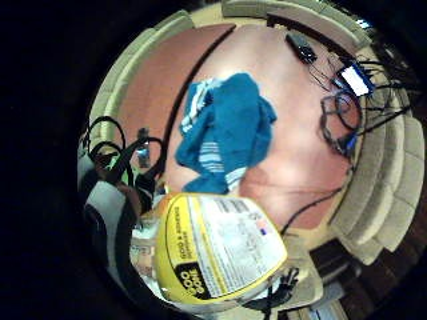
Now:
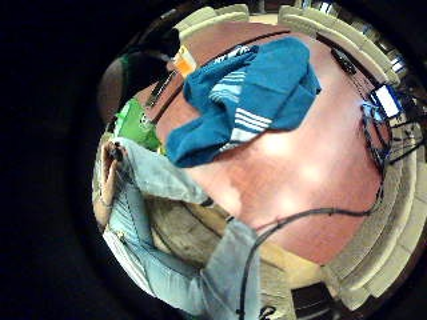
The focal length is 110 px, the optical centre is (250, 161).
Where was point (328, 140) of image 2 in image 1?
[292, 156]
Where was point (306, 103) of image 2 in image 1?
[265, 145]
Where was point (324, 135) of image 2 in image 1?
[288, 154]
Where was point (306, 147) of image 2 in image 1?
[275, 169]
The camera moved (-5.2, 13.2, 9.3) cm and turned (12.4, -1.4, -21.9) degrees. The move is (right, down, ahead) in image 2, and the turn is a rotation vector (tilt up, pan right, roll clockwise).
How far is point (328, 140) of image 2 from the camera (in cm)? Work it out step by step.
Match in image 1: (292, 156)
Lens distortion: too large to triangulate
Estimated depth ≈ 17.9 cm
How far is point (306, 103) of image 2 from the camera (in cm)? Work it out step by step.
Match in image 1: (265, 145)
Lens distortion: too large to triangulate
Estimated depth ≈ 15.7 cm
